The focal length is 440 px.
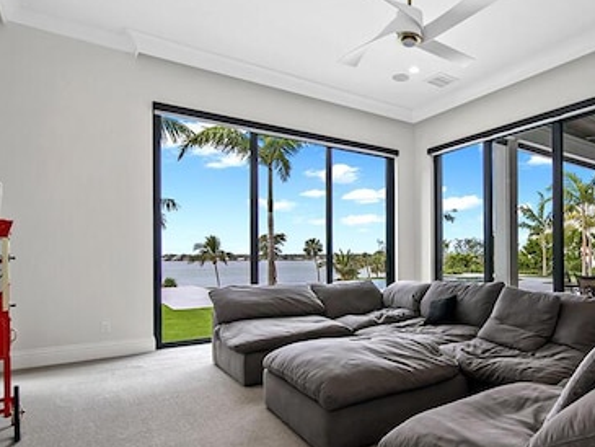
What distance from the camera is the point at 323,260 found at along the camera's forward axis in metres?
6.24

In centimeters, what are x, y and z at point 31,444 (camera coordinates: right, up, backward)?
(-140, -122, -266)

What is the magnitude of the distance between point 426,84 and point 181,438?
485 cm

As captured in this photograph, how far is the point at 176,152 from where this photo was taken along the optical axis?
559 cm

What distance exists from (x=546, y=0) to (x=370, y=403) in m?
3.64

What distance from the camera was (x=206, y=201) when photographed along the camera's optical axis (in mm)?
5690

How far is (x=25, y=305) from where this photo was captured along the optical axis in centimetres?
451

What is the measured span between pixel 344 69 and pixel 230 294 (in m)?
2.92

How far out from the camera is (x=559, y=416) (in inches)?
38.6

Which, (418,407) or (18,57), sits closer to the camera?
(418,407)

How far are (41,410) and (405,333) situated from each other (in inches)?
101

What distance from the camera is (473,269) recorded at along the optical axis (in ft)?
19.4

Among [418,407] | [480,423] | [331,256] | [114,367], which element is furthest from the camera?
[331,256]

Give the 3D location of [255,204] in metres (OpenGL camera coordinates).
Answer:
(-0.46, 0.20, -5.76)

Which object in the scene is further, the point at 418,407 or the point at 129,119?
the point at 129,119

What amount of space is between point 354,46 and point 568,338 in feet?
11.6

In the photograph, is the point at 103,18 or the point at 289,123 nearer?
the point at 103,18

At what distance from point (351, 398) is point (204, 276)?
374cm

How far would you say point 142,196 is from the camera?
200 inches

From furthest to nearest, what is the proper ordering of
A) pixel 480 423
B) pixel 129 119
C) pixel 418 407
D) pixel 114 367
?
pixel 129 119 > pixel 114 367 > pixel 418 407 > pixel 480 423

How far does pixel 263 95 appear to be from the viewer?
5.76 meters

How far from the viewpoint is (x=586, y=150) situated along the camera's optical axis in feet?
15.3

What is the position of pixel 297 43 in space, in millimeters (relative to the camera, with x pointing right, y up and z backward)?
(61, 1824, -4852)
